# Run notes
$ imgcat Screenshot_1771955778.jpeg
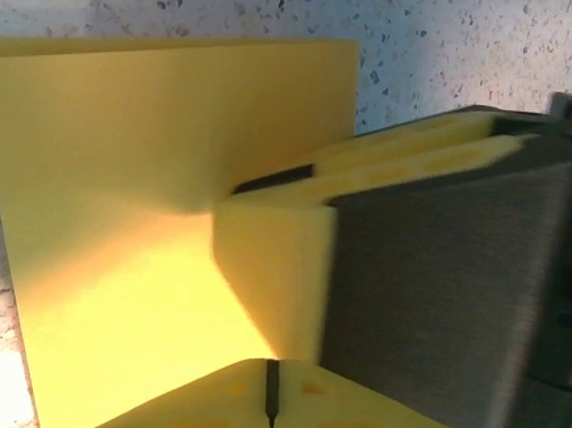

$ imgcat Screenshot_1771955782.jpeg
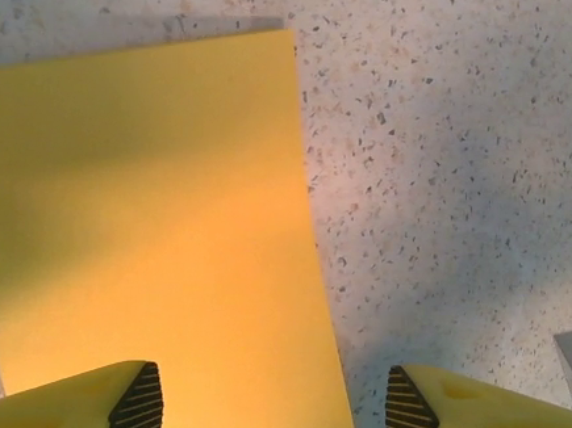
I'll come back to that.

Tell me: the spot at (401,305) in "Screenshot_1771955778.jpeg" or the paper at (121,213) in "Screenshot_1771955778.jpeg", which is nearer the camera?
spot at (401,305) in "Screenshot_1771955778.jpeg"
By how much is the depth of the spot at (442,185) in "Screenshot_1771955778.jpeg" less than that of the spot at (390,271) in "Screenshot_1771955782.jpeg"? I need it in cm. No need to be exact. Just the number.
12
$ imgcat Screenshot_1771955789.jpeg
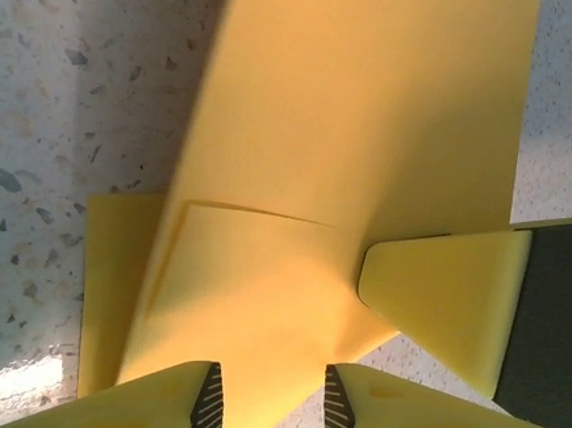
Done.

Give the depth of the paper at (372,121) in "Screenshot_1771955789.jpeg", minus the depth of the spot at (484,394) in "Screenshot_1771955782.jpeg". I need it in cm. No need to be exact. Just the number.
4
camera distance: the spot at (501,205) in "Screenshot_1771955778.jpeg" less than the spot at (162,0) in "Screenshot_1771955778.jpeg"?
Yes.
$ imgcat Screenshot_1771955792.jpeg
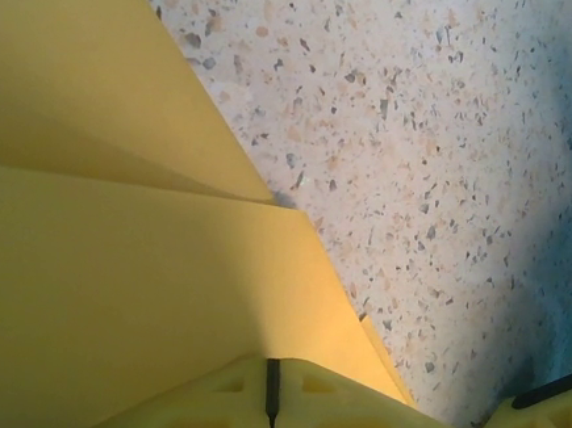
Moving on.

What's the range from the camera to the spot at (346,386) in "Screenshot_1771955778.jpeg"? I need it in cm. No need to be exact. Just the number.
8
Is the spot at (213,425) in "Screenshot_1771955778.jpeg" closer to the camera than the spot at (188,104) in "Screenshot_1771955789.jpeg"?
Yes.
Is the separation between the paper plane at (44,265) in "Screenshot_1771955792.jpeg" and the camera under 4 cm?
No.
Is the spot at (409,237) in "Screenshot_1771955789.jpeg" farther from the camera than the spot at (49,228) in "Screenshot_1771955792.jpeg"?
Yes.
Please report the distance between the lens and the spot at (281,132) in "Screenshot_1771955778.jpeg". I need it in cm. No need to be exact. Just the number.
14
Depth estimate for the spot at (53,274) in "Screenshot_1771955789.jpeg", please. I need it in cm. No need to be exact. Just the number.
10
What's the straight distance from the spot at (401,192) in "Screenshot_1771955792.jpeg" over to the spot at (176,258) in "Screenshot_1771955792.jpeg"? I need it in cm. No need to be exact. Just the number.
6
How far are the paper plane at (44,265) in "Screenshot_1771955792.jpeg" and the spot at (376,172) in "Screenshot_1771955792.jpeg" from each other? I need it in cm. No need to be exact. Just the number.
7
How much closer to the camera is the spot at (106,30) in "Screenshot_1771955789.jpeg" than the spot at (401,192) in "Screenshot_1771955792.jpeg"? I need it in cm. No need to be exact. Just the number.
2
